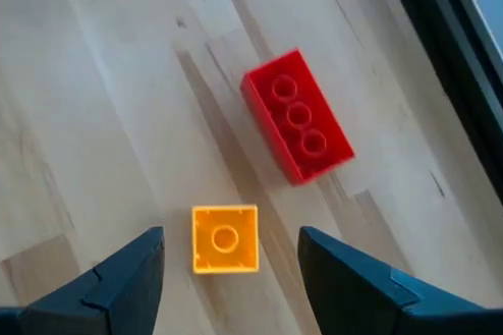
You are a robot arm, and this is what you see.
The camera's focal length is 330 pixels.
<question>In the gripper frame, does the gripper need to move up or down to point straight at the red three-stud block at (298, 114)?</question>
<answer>up</answer>
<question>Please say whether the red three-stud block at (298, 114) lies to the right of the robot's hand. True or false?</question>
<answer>true</answer>
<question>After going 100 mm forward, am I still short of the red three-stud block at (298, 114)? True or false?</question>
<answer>false</answer>
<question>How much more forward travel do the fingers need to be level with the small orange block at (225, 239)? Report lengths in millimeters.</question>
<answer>48 mm</answer>
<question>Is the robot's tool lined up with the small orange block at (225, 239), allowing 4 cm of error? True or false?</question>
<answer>true</answer>
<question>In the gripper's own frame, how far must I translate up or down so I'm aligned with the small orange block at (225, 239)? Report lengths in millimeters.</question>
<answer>27 mm down</answer>
